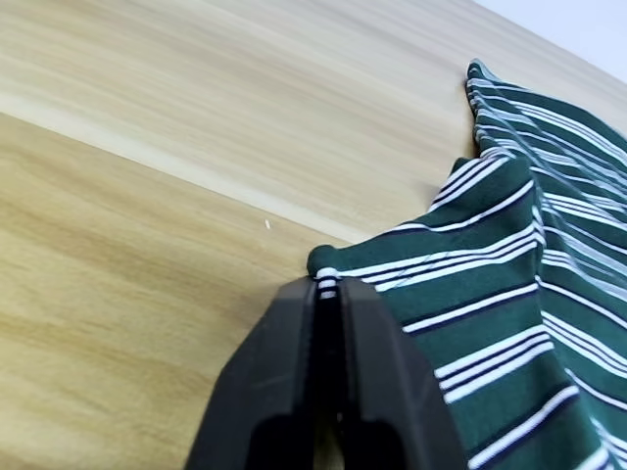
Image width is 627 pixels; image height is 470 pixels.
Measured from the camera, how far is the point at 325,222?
12.3cm

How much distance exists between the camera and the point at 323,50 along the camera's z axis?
8.82 inches

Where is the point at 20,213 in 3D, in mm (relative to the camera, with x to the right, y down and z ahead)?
(-87, -12, 86)

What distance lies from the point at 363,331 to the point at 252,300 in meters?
0.042

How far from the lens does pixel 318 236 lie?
0.118m

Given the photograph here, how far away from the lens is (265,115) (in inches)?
6.01

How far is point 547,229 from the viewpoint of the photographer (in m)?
0.142

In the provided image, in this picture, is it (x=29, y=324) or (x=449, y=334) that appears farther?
(x=449, y=334)

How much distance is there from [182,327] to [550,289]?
0.448 ft

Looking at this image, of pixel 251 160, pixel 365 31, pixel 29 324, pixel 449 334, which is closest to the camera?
pixel 29 324

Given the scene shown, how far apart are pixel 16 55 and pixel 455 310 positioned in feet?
0.672

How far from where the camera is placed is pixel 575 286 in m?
0.125

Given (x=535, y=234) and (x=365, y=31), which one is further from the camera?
(x=365, y=31)

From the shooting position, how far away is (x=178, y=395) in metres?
0.073

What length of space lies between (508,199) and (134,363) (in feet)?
0.492

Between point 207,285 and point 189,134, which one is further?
point 189,134

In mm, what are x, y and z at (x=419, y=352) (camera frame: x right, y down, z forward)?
(22, 21, 64)

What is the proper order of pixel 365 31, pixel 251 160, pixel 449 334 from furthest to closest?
pixel 365 31 > pixel 251 160 > pixel 449 334

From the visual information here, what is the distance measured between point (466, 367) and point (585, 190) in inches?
7.43

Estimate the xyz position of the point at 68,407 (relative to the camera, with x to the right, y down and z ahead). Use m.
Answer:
(-0.055, 0.034, 0.065)

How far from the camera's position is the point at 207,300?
0.090m

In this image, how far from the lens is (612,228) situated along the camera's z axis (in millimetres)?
175

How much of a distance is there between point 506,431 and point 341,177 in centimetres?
11.3
